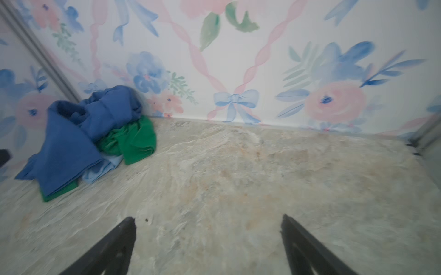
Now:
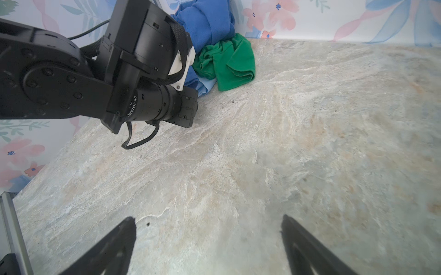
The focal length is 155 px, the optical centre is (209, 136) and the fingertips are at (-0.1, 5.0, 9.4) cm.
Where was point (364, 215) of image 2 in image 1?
[216, 244]
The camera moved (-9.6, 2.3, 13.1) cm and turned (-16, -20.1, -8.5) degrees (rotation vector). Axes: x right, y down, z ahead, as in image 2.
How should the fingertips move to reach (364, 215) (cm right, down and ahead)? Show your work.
Match in image 1: (216, 244)
Lens distortion: small
Without the rotation = (216, 244) rotated by (16, 20.1, 8.5) degrees = (256, 197)
Shift in x = 256 - 364 = -108 px
Pixels from centre = 256 - 209 = 47 px
Depth = (focal length * move right - pixels from centre * move ahead) / shift = (155 * (-9.6) - 47 * 13.1) / (-108) = (-1488 - 615.7) / (-108) = -2103.7 / (-108) = 19.5 cm
Right of the camera: about 19.6 cm
Down from the camera: about 9.4 cm
Offset = (right, down, depth) - fingertips = (19.6, 9.4, 19.5) - (-0.1, 5.0, 9.4) = (19.7, 4.4, 10.1) cm
Between the fingers? no
